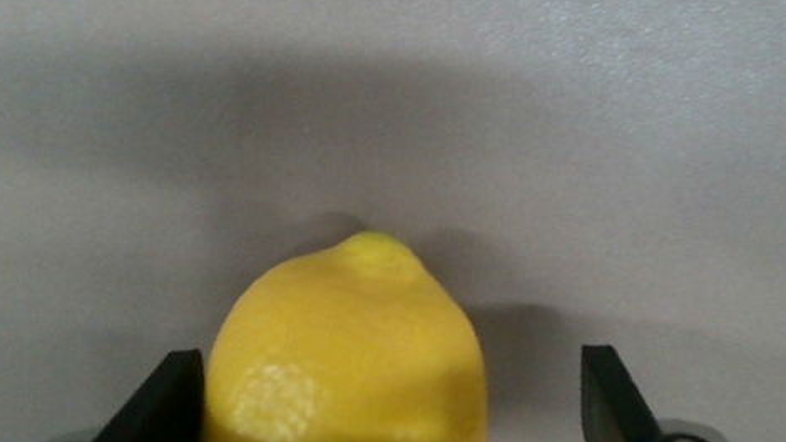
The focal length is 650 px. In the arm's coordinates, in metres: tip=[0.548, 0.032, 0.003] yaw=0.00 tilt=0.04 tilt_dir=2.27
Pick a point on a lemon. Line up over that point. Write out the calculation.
Lemon: at (347, 389)
Going straight down, the gripper lands at: (393, 360)
Gap right in the image: about -0.005 m
Gap up in the image: about 0.013 m, after correcting for the viewing angle (in raw pixels, the point is below the landing spot)
Image right, in the arm's axes = (cos(yaw), sin(yaw)) = (cos(0.00), sin(0.00)) = (1.000, 0.000)
Image up, in the arm's axes = (-sin(yaw), cos(yaw)) = (0.000, 1.000)
Move = gap right * image right + gap up * image up = -0.005 * (1.000, 0.000) + 0.013 * (0.000, 1.000) = (-0.005, 0.013) m
Goal = tip + move = (0.548, 0.032) + (-0.005, 0.013) = (0.543, 0.045) m
Distance to move = sqrt((-0.005)^2 + 0.013^2) = 0.014 m
Lined up already (within 0.02 m)? 0.014 < 0.02, so yes
